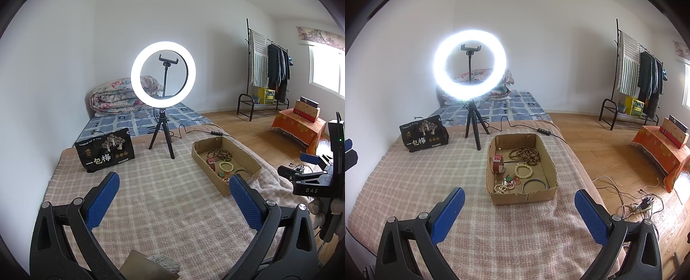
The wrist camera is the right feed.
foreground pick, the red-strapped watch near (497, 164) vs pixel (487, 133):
red-strapped watch near (497, 164)
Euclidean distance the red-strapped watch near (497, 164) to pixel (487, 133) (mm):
300
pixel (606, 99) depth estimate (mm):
1470
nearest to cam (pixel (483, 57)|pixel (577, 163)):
pixel (577, 163)
